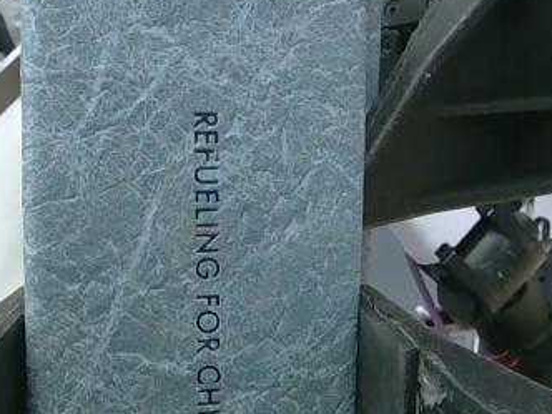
### Tell me the distance from the viewpoint to the surface at (103, 211). Report lengths in m.
The depth is 0.117 m.

### depth of the surface at (389, 353)
Report lengths in m.
The camera is 0.115 m from the surface at (389, 353).

### How far is the surface at (368, 383) from where the picture was taken? Report lengths in m.
That's 0.128 m.

### is the surface at (75, 73) closer than 0.078 m to the camera
Nope

